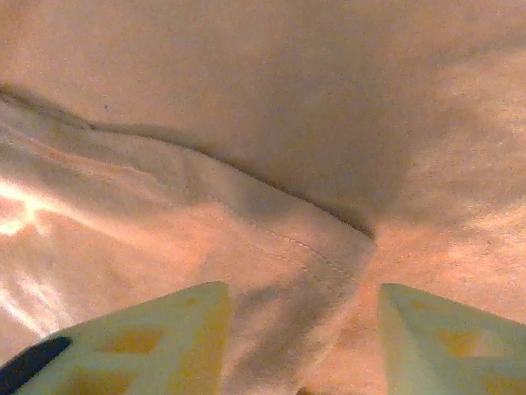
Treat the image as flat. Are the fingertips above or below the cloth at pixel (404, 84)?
below

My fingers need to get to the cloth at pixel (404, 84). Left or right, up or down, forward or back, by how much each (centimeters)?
3.0 right, 4.5 up, 4.3 forward

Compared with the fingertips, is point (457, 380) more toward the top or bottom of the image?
bottom

